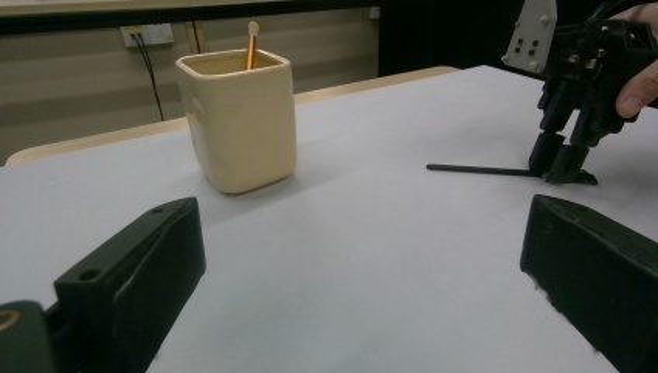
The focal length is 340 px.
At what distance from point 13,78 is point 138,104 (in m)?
0.37

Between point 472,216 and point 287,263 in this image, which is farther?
point 472,216

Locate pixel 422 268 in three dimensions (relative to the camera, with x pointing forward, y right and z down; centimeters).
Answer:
(23.8, 6.6, 5.8)

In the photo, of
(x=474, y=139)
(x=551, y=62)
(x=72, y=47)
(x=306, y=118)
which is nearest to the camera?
(x=551, y=62)

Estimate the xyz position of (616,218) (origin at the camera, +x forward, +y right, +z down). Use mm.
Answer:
(284, 244, 27)

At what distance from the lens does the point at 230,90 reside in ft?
0.84

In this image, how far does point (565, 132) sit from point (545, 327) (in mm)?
312

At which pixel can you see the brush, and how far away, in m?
[481, 168], 0.343 m

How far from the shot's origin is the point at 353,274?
233mm

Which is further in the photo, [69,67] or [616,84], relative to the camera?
[69,67]

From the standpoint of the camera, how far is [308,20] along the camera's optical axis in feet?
5.26

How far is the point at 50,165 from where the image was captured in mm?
360

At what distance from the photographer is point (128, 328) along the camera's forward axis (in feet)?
0.20

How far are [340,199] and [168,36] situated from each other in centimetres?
130.3

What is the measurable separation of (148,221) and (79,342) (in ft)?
0.09

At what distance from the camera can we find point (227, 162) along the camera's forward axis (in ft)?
0.94

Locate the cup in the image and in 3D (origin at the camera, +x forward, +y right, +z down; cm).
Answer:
(241,120), at (27.1, -7.1, -5.3)

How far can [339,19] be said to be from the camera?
5.527ft

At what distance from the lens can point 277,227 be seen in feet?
0.90
